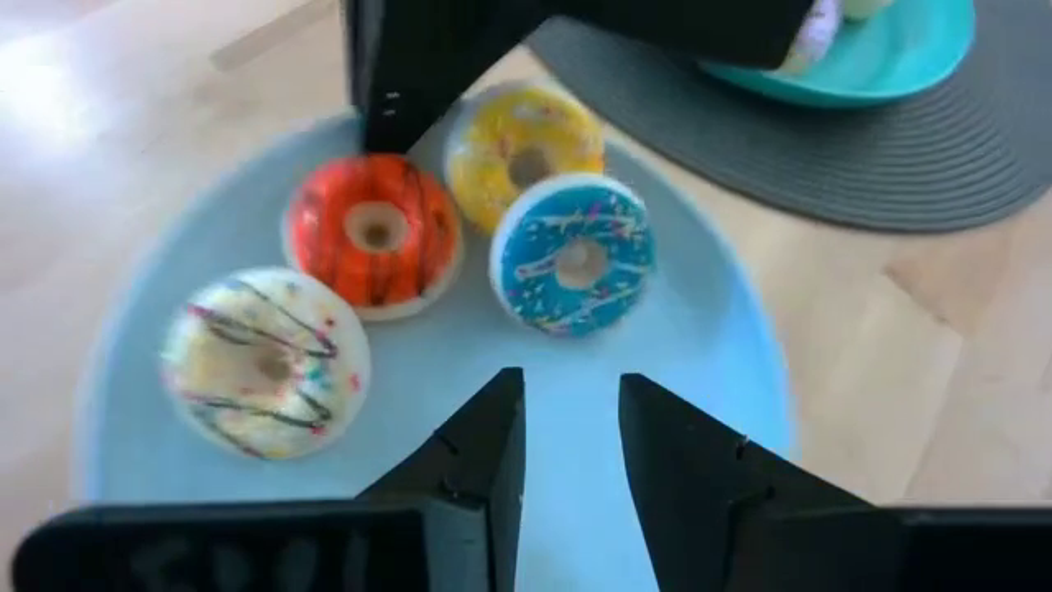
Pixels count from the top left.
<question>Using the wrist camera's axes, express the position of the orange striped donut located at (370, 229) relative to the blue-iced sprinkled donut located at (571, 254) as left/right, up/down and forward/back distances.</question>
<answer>left: 5.8 cm, then up: 0.7 cm, then forward: 0.3 cm</answer>
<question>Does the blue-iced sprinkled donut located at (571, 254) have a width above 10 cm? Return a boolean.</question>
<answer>false</answer>
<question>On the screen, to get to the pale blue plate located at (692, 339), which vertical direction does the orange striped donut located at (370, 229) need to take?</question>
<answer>down</answer>
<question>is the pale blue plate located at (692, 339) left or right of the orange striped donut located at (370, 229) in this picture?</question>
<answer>right</answer>
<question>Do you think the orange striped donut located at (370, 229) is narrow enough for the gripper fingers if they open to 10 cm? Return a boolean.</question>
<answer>true</answer>
